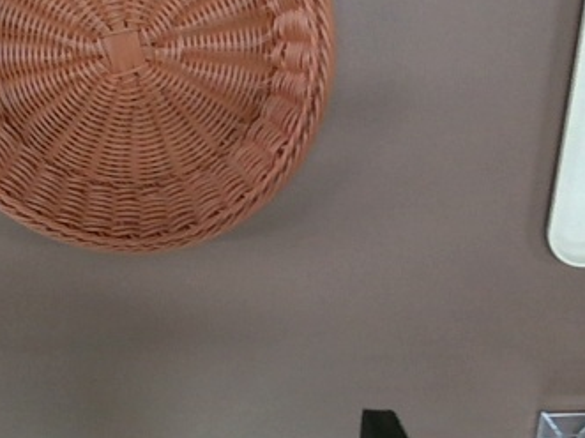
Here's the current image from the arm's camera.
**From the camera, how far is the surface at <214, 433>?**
646 millimeters.

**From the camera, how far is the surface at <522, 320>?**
632 millimeters.

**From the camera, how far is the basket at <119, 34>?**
488 millimeters.

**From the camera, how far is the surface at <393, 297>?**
610 millimeters.

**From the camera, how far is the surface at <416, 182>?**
573 millimeters.

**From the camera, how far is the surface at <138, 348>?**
604 millimeters.

